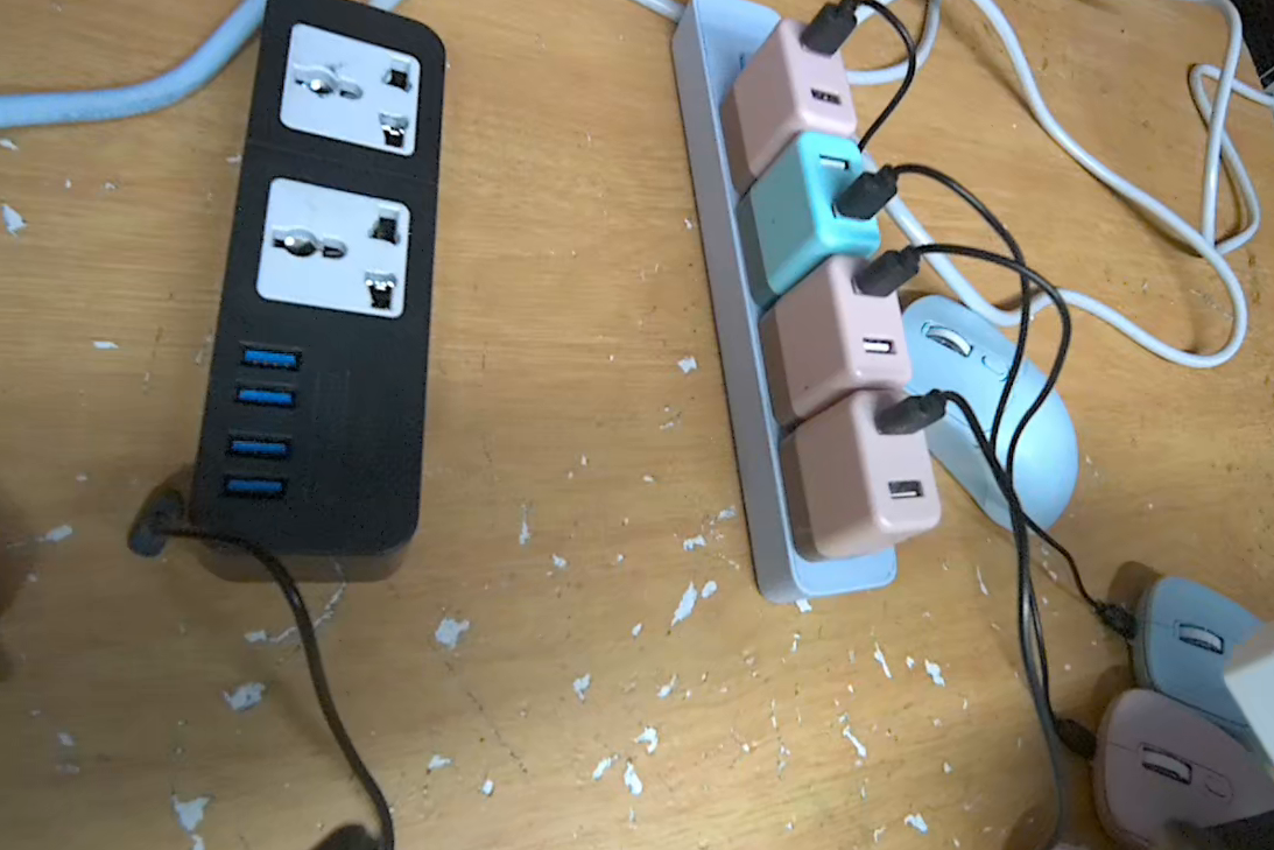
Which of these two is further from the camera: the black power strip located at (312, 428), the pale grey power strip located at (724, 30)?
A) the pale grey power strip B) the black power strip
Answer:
A) the pale grey power strip
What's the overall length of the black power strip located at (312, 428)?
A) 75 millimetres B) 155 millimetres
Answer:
B) 155 millimetres
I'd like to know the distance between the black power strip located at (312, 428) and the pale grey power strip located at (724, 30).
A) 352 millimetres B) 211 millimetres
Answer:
B) 211 millimetres
